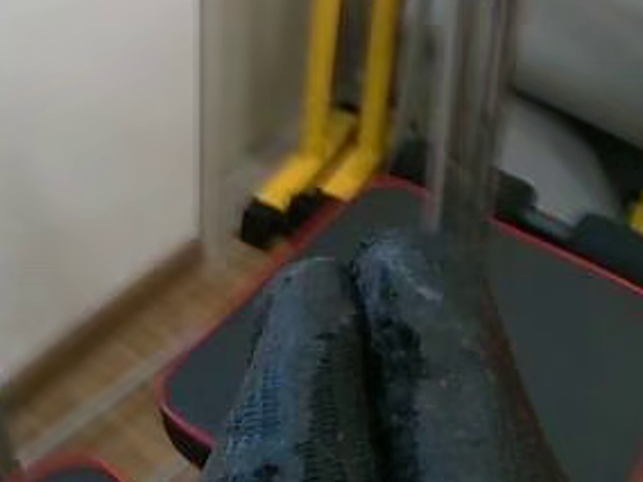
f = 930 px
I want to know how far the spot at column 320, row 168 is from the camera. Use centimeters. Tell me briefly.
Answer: About 139.6 cm.
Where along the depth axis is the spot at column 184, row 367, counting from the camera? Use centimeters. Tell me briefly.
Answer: It's about 62.0 cm away.
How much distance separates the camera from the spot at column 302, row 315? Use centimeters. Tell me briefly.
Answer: Roughly 8.4 cm from the viewpoint.
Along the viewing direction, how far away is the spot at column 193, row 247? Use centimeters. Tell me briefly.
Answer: The camera is 130.7 cm from the spot at column 193, row 247.
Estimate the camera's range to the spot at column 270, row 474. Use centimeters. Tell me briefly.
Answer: The camera is 6.8 cm from the spot at column 270, row 474.
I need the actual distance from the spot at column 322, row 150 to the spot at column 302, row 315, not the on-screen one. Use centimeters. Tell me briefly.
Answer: I'd say 131.0 cm.
